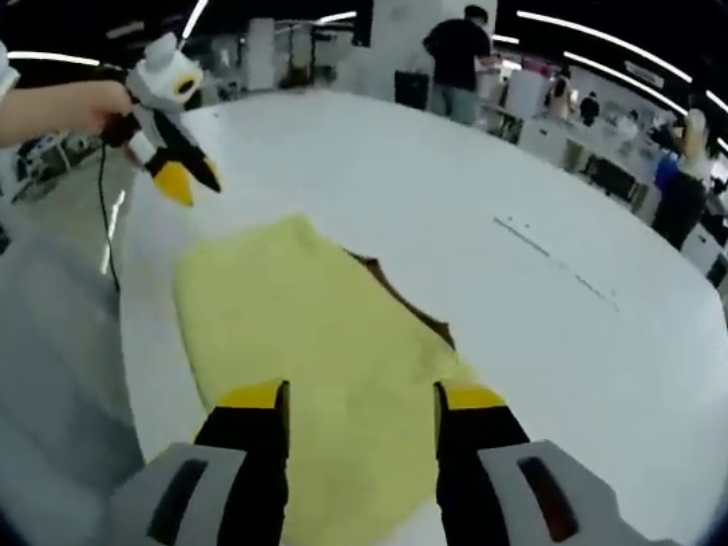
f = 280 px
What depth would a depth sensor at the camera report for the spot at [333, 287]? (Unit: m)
Approx. 0.304 m
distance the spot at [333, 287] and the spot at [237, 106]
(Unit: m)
Approx. 1.453 m
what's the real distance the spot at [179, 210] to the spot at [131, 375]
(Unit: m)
Approx. 0.325 m
